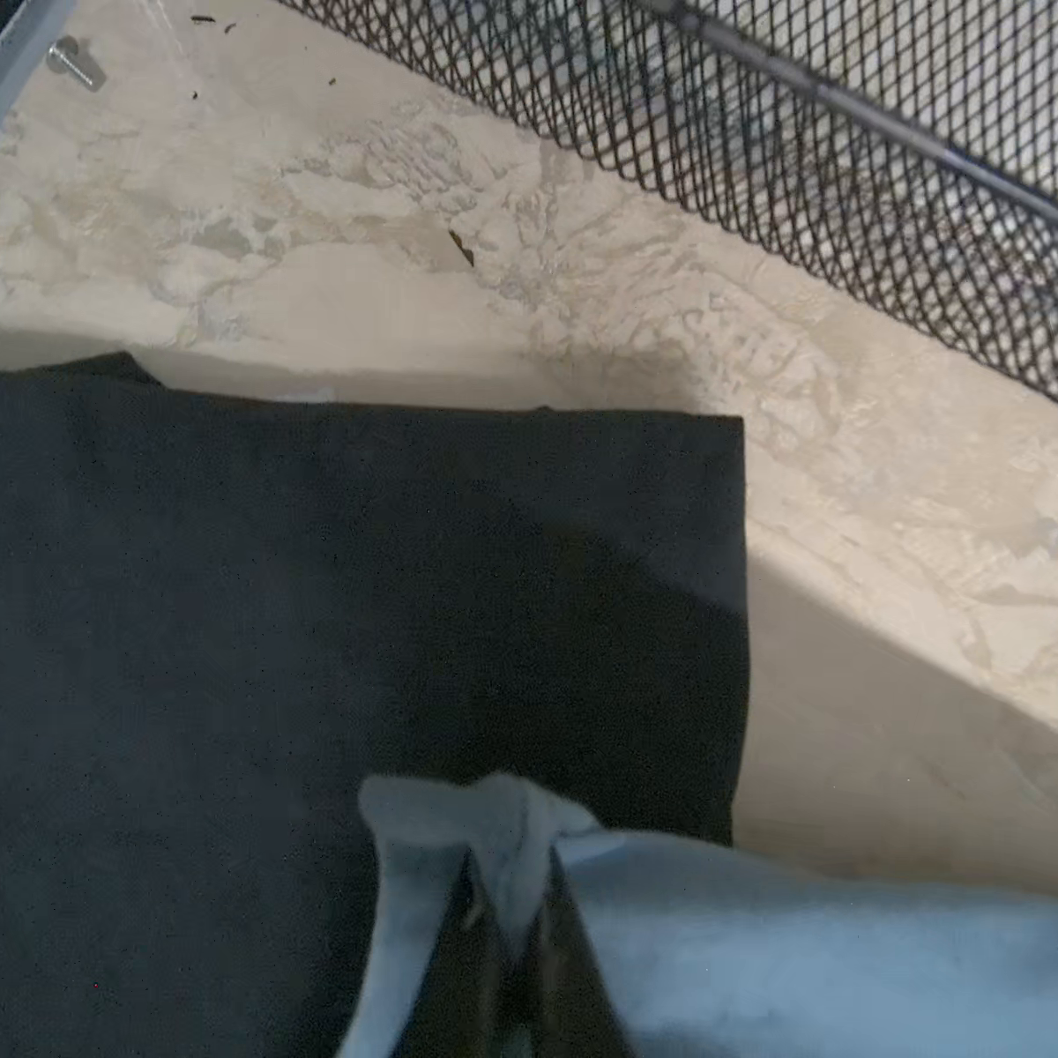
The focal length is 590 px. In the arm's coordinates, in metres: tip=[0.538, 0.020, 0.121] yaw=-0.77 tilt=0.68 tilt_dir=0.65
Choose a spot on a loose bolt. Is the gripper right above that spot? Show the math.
Loose bolt: pixel (76, 64)
Spot straight below the gripper: (505, 854)
Gap right in the picture ≈ -0.142 m
Gap up in the picture ≈ 0.221 m
Picture right, in the arm's axes = (cos(yaw), sin(yaw)) = (cos(-0.77), sin(-0.77)) = (0.718, -0.696)
Picture up, in the arm's axes = (-sin(yaw), cos(yaw)) = (0.696, 0.718)
Move = gap right × picture right + gap up × picture up = -0.142 × (0.718, -0.696) + 0.221 × (0.696, 0.718) = (0.052, 0.258) m
Target = tip + move = (0.538, 0.020) + (0.052, 0.258) = (0.590, 0.278) m
Length of the move = √(0.052² + 0.258²) = 0.263 m
Lined up (within 0.02 m)? 0.263 ≥ 0.02, so no
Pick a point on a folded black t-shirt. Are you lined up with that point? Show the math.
Folded black t-shirt: pixel (155, 642)
Spot straight below the gripper: (505, 854)
Gap right in the picture ≈ -0.086 m
Gap up in the picture ≈ 0.032 m
Picture right, in the arm's axes = (cos(yaw), sin(yaw)) = (cos(-0.77), sin(-0.77)) = (0.718, -0.696)
Picture up, in the arm's axes = (-sin(yaw), cos(yaw)) = (0.696, 0.718)
Move = gap right × picture right + gap up × picture up = -0.086 × (0.718, -0.696) + 0.032 × (0.696, 0.718) = (-0.039, 0.083) m
Target = tip + move = (0.538, 0.020) + (-0.039, 0.083) = (0.499, 0.103) m
Length of the move = √((-0.039)² + 0.083²) = 0.092 m
Lined up (within 0.02 m)? 0.092 ≥ 0.02, so no
